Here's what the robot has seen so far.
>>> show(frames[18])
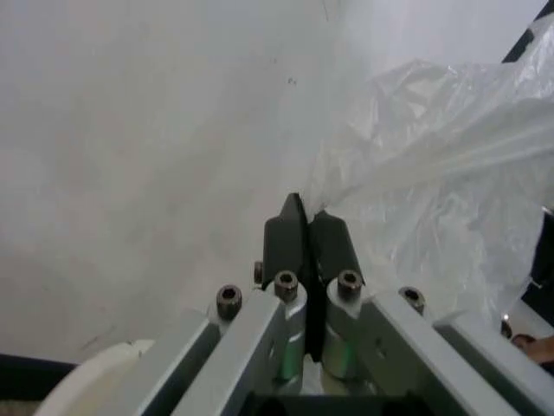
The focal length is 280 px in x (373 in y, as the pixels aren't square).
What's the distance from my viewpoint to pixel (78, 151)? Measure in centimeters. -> ~28.9 centimeters
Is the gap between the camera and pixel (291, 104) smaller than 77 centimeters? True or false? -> true
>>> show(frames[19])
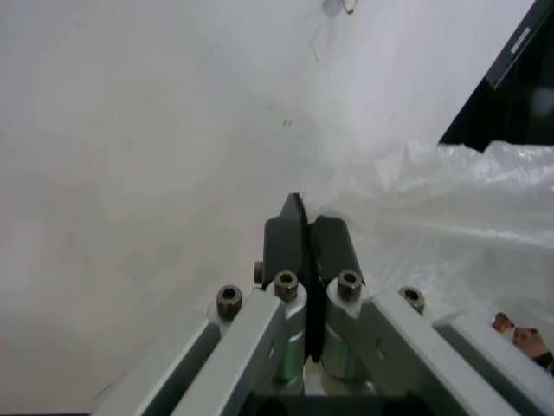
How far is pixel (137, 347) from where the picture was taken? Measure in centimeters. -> ~41.4 centimeters
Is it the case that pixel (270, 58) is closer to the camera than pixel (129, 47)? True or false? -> false
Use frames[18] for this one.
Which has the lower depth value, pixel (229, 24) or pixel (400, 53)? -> pixel (229, 24)
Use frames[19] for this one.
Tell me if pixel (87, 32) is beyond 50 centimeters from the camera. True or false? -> false
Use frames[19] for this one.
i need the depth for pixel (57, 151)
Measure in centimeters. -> ~26.0 centimeters
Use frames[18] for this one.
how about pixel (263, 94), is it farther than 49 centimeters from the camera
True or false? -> false
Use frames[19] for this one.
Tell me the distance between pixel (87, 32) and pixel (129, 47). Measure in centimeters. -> ~3.2 centimeters
